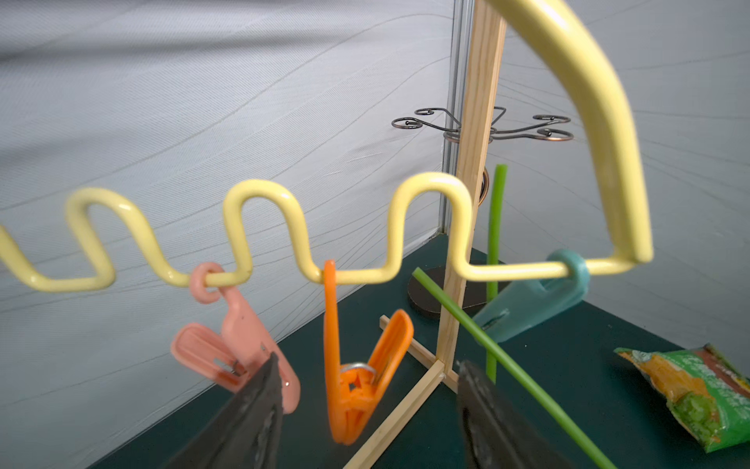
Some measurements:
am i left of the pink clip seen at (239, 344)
no
